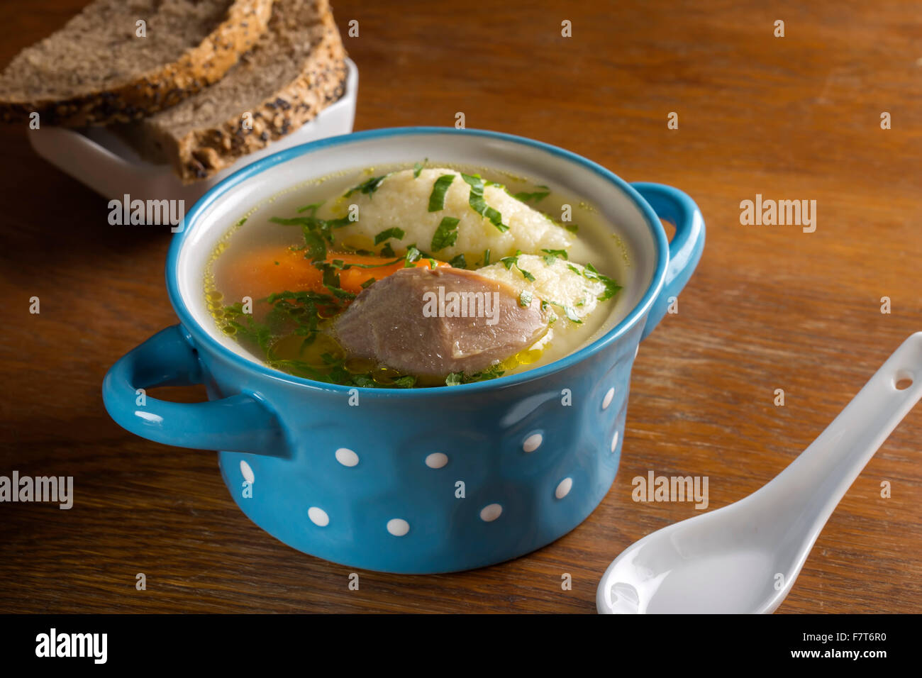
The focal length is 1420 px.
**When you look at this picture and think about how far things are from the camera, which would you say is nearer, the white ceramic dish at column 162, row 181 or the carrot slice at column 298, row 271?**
The carrot slice.

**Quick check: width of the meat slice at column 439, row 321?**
2.9cm.

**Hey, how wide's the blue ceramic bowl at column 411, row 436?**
12.1cm.

